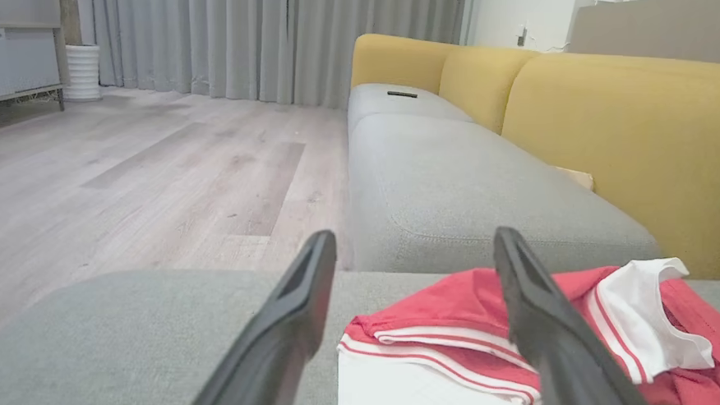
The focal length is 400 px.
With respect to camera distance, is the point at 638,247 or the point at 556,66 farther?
the point at 556,66

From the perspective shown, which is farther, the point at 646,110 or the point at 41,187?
the point at 41,187

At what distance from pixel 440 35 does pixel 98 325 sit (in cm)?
369.0

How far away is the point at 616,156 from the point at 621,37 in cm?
76.3

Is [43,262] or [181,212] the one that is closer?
[43,262]

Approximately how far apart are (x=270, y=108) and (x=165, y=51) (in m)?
1.041

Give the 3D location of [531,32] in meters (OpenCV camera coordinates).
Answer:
(0.936, -0.936, 2.103)

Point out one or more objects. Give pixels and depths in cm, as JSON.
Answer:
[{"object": "yellow backrest", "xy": [690, 148], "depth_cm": 70.4}]

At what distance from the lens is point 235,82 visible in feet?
11.911

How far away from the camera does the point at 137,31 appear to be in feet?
11.401

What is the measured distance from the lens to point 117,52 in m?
3.526

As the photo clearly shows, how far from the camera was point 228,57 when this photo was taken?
355.2 centimetres

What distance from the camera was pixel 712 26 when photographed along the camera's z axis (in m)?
0.988

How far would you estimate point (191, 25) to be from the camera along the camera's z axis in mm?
3458

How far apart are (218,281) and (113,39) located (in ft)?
12.572

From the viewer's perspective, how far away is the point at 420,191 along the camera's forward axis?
77.6 cm

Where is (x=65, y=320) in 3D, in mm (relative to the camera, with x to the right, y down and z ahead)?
(-254, 103, 372)

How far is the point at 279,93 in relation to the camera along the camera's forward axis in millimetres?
3676
